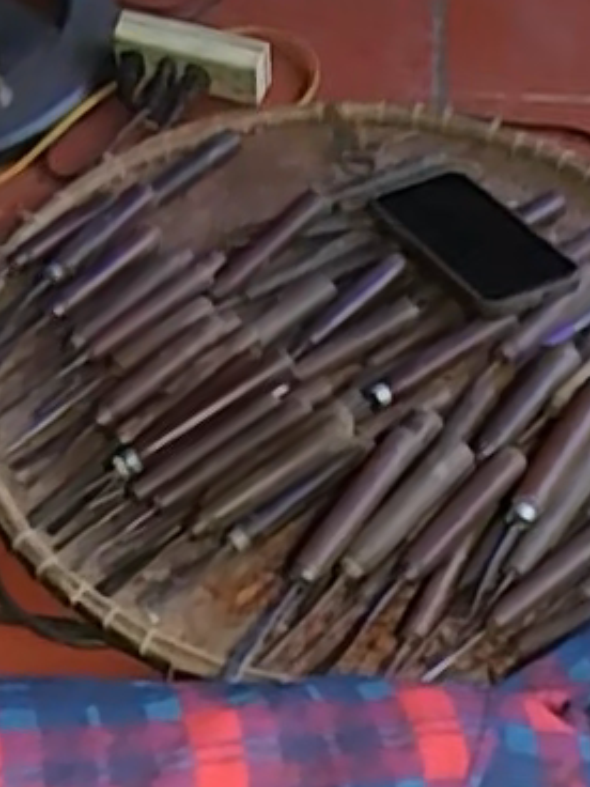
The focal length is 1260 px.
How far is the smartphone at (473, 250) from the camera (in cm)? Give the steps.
Edges: (400, 186), (539, 301)
Real size across the line of sight ≈ 12.7 cm
Apparent size = √((539 − 400)² + (301 − 186)²) = 180 px
Distance = focal length × real size ÷ apparent size = 1260 × 12.7 ÷ 180 = 88.9 cm
